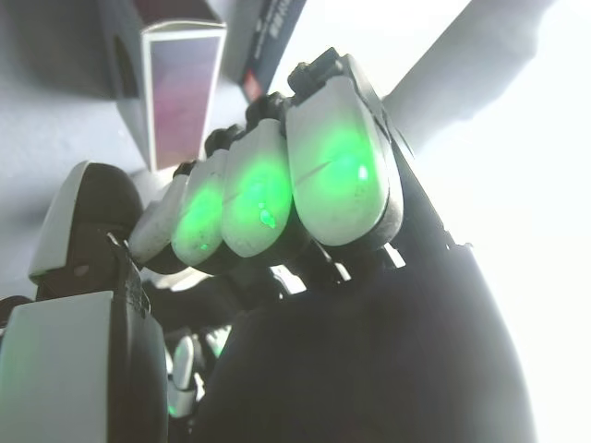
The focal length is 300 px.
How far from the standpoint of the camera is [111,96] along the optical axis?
0.231 m
